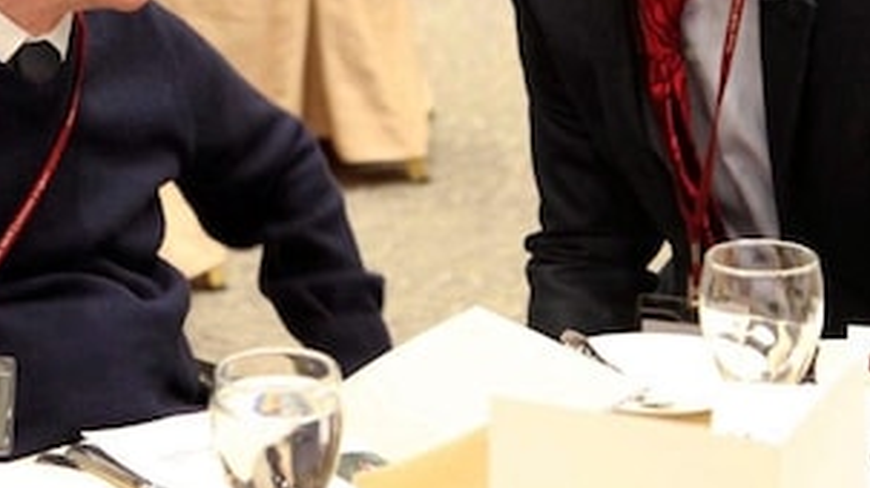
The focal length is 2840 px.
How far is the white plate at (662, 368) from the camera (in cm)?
204.7
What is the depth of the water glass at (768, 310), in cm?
187.1
